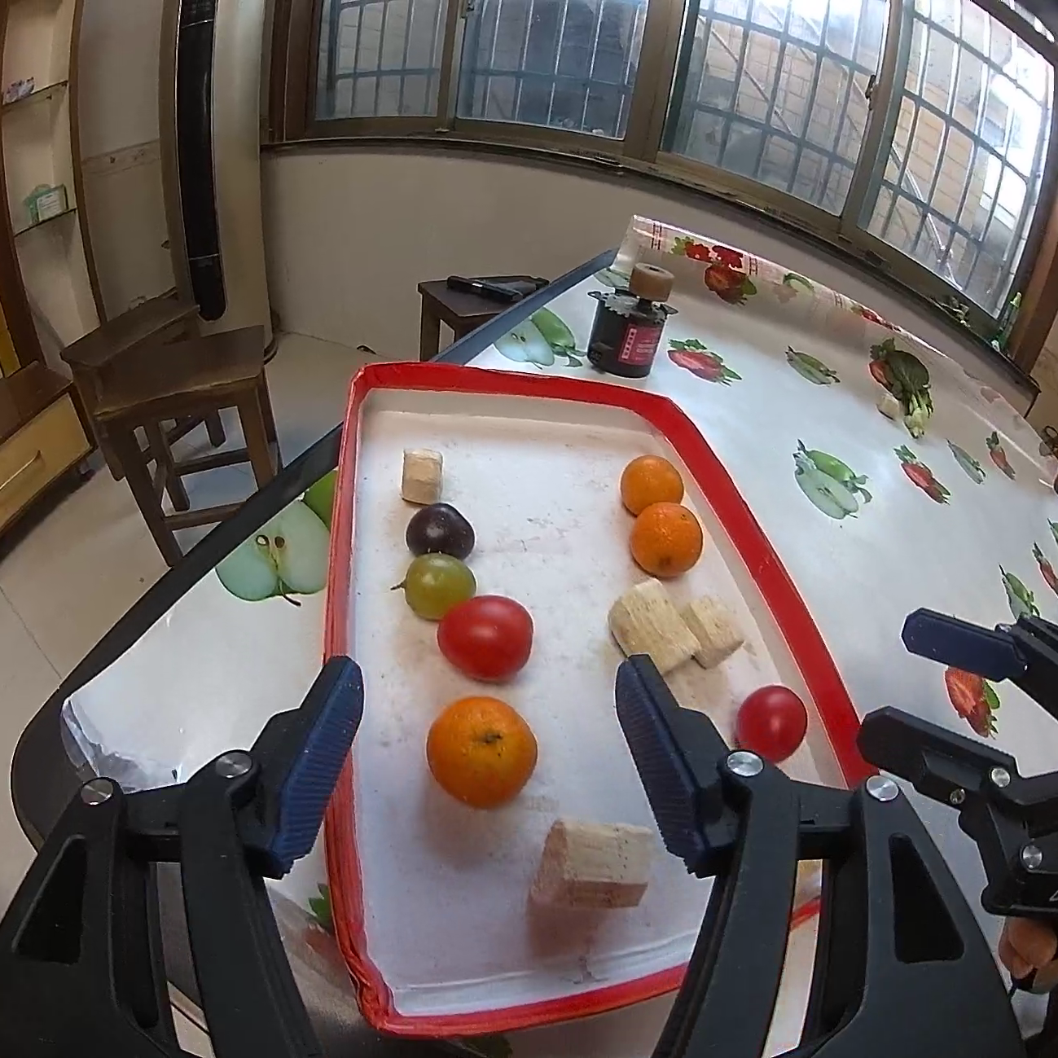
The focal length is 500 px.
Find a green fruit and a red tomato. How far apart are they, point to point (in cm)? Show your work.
Green fruit: at (438, 582), depth: about 18.7 cm
Red tomato: at (483, 634), depth: about 17.0 cm
Offset in the image plane: about 2.3 cm
Depth offset = 18.7 - 17.0 = 1.7 cm
Total distance = sqrt(offset in the image plane^2 + depth offset^2) = sqrt(2.3^2 + 1.7^2) = 2.9 cm
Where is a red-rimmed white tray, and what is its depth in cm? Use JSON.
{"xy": [447, 950], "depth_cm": 11.5}
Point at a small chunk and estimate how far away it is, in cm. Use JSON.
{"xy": [592, 866], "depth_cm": 11.7}
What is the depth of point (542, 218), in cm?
127.8
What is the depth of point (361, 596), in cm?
20.0
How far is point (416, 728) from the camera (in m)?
0.167
